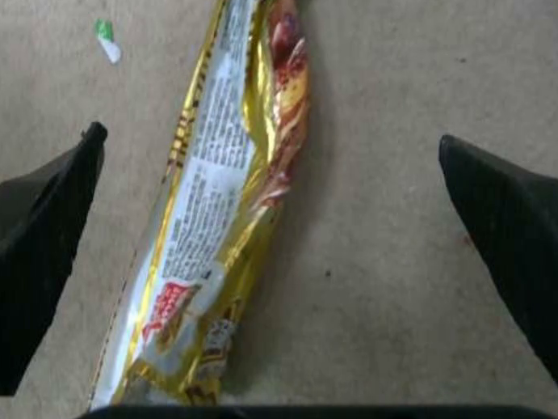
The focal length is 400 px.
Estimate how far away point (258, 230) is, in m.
0.15
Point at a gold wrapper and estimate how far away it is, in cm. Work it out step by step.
Position in the image: (234, 188)
Edges: (174, 131), (292, 168)
Apparent size = sqrt((292 - 174)**2 + (168 - 131)**2) = 124 px
Physical size ~ 5.6 cm
Depth = focal length * physical size / apparent size = 400 * 5.6 / 124 = 18.1 cm
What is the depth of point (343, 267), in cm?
15.8
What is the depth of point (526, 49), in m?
0.17
